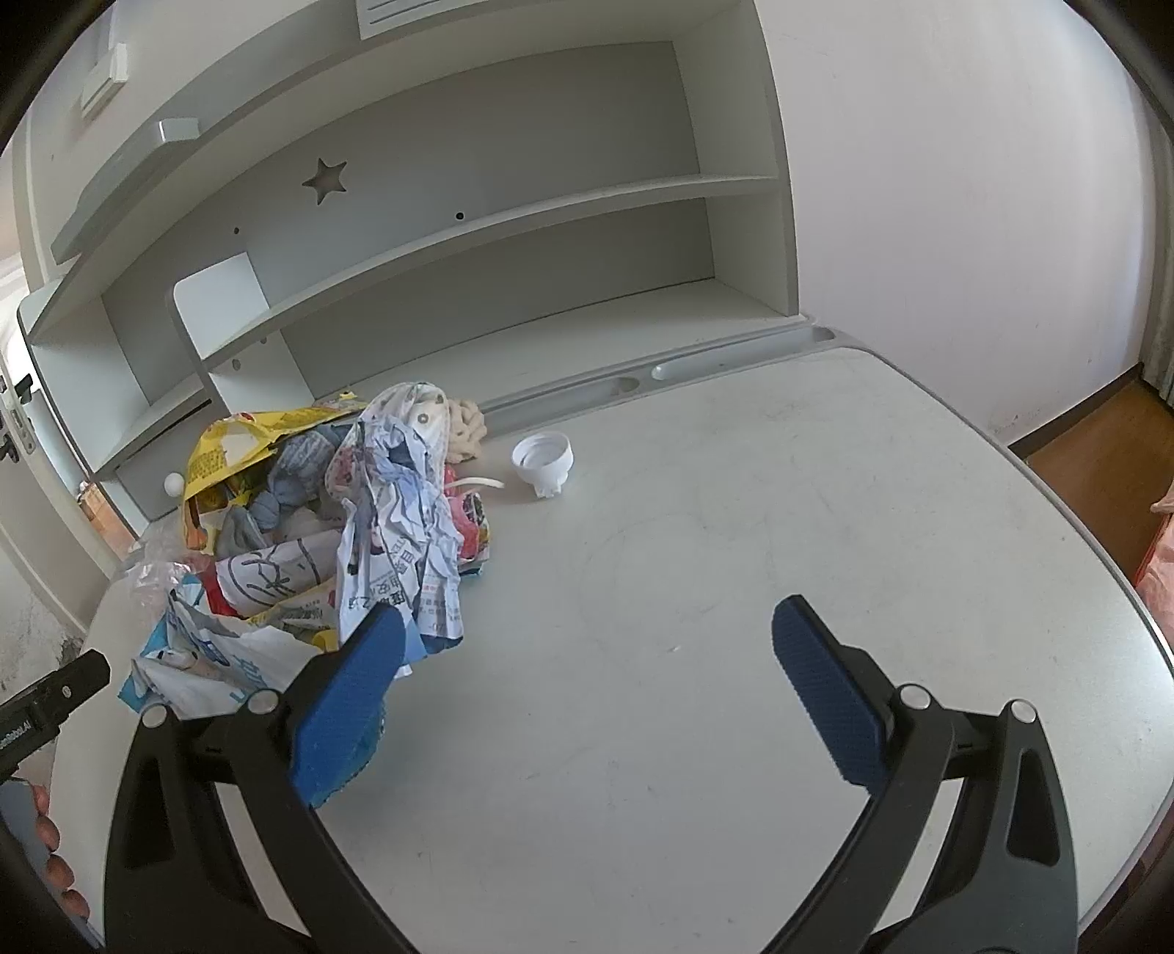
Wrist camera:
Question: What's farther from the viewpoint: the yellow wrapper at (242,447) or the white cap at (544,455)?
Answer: The white cap.

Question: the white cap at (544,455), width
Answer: 3.1 cm.

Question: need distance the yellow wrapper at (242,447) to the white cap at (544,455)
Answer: 16.2 cm.

